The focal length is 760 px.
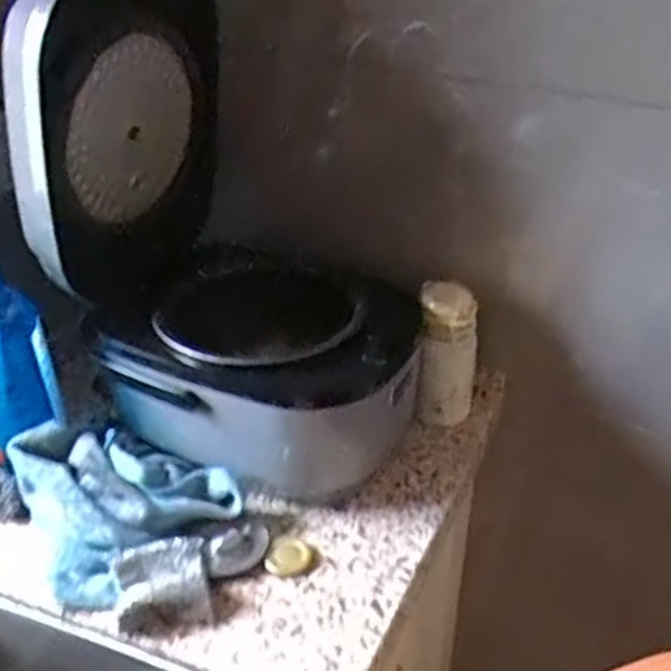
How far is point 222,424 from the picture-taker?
0.81m

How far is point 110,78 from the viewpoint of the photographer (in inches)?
32.22

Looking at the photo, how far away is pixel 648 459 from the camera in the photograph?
110.8 cm

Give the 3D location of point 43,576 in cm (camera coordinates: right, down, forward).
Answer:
(-29.1, 24.4, 78.0)

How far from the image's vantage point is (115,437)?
0.85 m

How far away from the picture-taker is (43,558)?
80.1 centimetres

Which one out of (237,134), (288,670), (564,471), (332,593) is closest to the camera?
(288,670)

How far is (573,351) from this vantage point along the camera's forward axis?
104.7cm

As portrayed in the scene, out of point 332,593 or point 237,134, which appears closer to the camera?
point 332,593

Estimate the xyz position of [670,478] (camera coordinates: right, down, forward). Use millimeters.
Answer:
(515, 220, 1113)

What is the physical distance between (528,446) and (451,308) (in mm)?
356

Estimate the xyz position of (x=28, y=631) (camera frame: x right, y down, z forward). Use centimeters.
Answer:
(-30.5, 29.6, 77.0)

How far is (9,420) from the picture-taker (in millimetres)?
892

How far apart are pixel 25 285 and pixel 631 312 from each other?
79.8 cm

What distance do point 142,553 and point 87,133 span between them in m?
0.43

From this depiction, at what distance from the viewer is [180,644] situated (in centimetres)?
69.9

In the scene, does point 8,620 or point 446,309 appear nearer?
point 8,620

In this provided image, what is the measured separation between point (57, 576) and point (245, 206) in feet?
1.63

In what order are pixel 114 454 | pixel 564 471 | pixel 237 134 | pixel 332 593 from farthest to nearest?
pixel 564 471
pixel 237 134
pixel 114 454
pixel 332 593

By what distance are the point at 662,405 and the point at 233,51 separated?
2.432 feet

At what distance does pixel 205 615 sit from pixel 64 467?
0.23 meters

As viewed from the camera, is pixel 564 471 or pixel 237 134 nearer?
pixel 237 134

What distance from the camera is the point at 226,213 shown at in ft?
3.30
